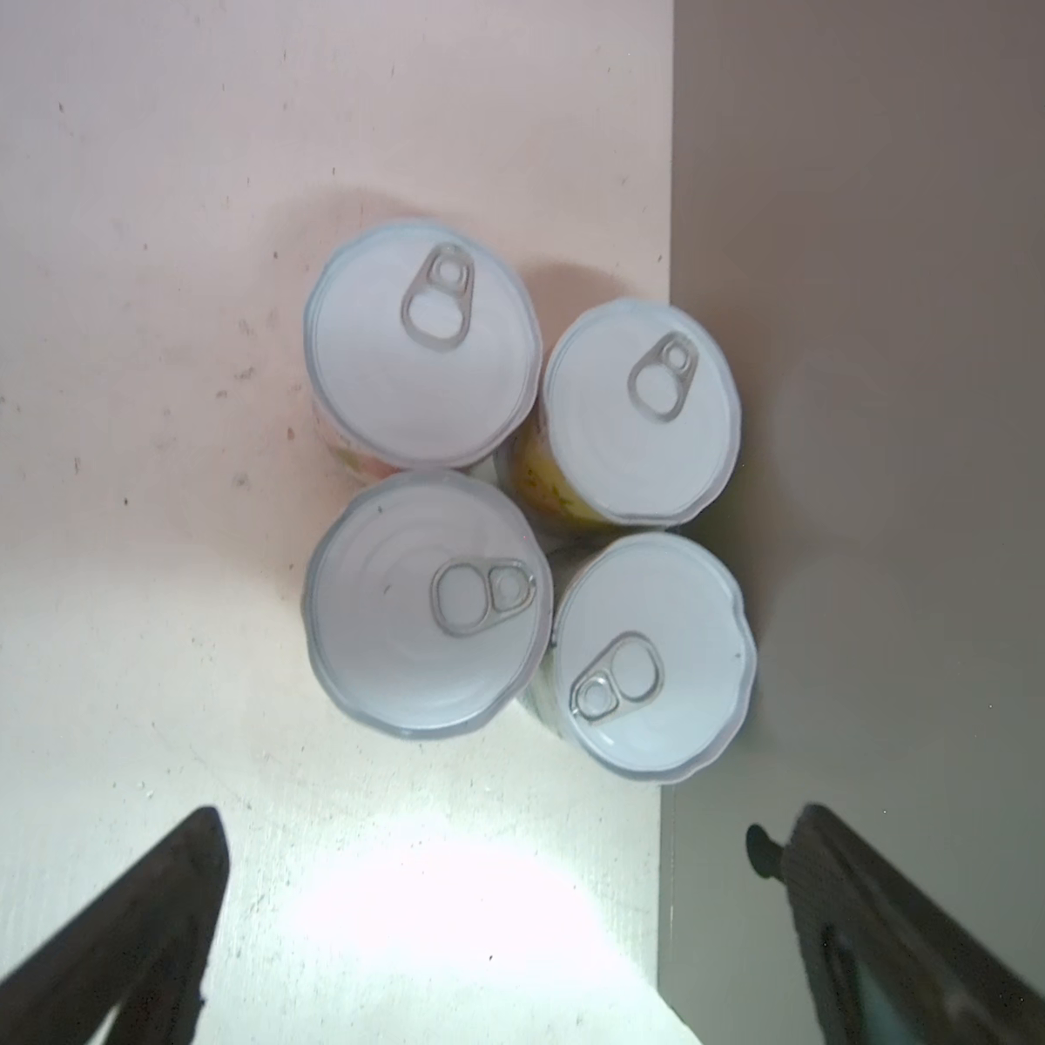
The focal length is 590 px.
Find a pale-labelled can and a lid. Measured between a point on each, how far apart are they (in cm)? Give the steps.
Pale-labelled can: pixel (640, 687), depth: about 18.9 cm
Lid: pixel (425, 603), depth: about 17.4 cm
Offset across the image: about 7.3 cm
Depth offset = 18.9 - 17.4 = 1.5 cm
Distance = sqrt(offset across the image^2 + depth offset^2) = sqrt(7.3^2 + 1.5^2) = 7.5 cm
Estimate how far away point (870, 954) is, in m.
0.075
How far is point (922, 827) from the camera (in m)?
0.145
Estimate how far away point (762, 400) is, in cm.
21.5
